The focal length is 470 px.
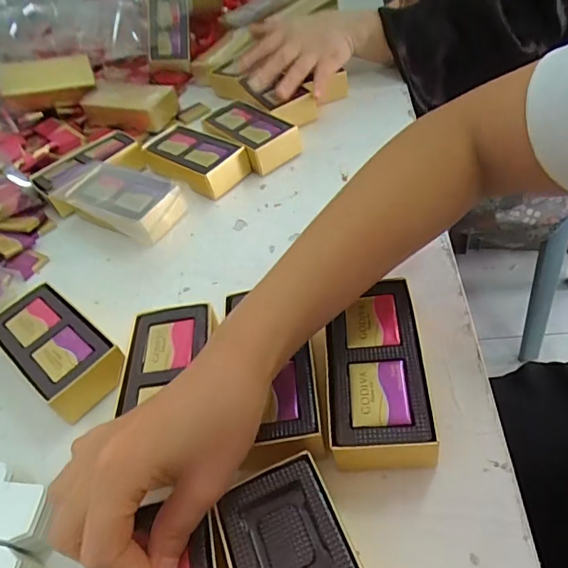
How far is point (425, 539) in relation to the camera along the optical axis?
234mm

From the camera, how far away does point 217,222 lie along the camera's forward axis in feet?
1.46

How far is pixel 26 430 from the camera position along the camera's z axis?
1.060 feet

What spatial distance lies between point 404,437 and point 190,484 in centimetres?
10.9

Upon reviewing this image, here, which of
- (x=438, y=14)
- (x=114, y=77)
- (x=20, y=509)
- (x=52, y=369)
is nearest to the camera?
(x=20, y=509)

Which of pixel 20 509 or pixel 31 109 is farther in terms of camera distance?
pixel 31 109

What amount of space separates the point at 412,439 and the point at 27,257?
15.69 inches

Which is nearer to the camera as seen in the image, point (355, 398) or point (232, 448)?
point (232, 448)

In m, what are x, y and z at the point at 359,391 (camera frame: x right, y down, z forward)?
(0.042, 0.060, 0.261)

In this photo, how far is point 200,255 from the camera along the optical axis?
416 millimetres

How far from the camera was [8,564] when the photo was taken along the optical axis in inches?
9.43

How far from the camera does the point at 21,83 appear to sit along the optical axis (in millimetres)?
652

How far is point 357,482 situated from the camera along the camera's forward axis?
0.850 ft

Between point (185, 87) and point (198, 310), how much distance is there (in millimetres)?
470

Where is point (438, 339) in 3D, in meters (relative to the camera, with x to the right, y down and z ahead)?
(0.104, 0.037, 0.314)

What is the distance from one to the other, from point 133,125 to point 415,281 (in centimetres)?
43.7

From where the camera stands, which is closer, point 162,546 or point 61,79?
point 162,546

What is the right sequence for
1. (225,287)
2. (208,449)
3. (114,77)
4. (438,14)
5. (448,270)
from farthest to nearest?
(114,77), (438,14), (225,287), (448,270), (208,449)

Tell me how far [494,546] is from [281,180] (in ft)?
1.17

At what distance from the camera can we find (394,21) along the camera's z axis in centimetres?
56.0

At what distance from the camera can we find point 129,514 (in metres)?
0.19

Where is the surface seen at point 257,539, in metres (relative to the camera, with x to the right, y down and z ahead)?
(-0.013, 0.124, 0.227)

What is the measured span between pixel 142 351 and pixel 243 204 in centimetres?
19.6
